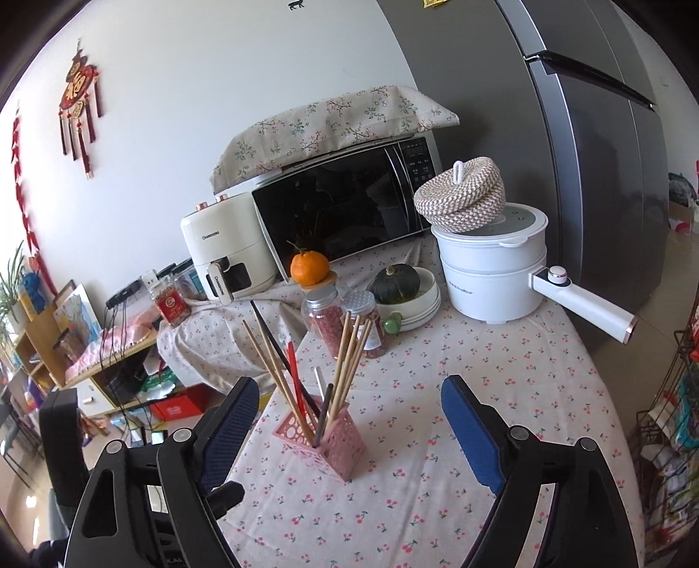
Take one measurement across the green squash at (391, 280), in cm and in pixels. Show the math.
Actual span ≈ 8.0 cm
Edge pixels: (385, 268), (403, 302)
Apparent span = √((403 - 385)² + (302 - 268)²) = 38 px
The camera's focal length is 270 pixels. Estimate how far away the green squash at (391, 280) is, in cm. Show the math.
Distance = focal length · actual span / apparent span = 270 · 8.0 / 38 = 56.8 cm
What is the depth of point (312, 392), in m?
0.481
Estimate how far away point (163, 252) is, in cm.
86.3
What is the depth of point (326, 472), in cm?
31.3
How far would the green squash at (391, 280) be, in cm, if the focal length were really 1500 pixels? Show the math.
Distance = focal length · actual span / apparent span = 1500 · 8.0 / 38 = 315.8 cm
